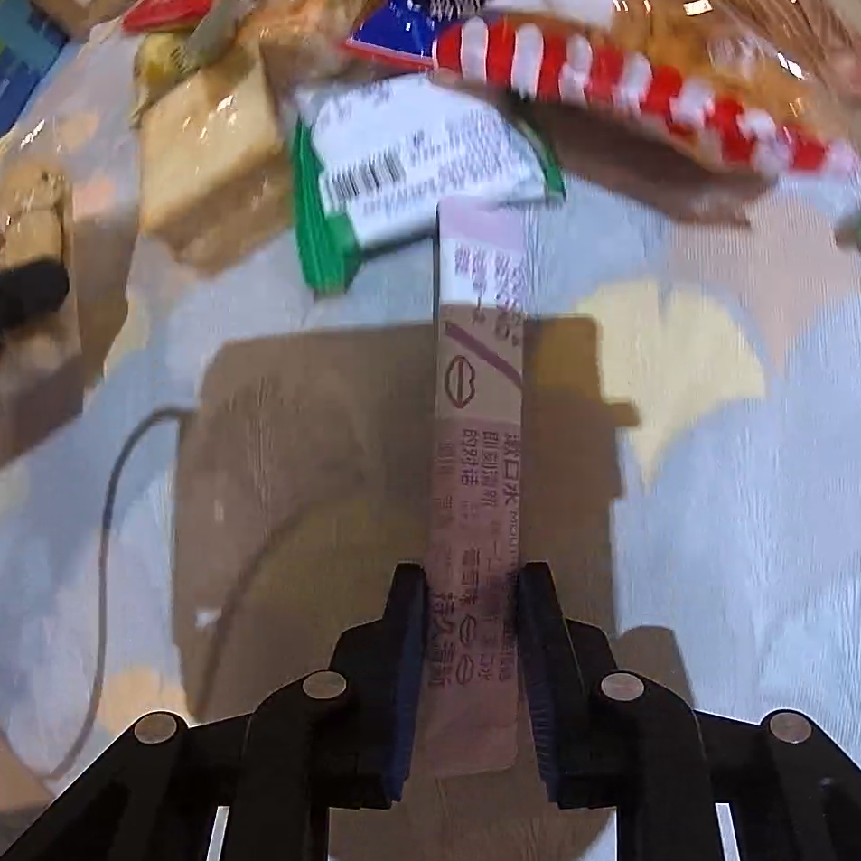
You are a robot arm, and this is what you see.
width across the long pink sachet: 20 millimetres.
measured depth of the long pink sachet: 116 millimetres.
